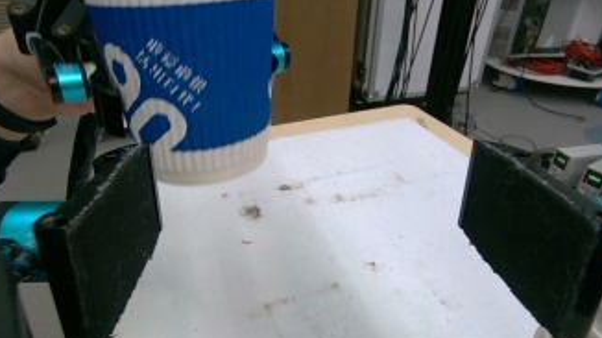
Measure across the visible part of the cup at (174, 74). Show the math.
Real size ≈ 5.7 cm
Edge pixels: (111, 74), (270, 74)
Size in the image = 270 - 111 = 159 px
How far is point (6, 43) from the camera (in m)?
0.26
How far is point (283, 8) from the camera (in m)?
1.91
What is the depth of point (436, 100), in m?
1.52
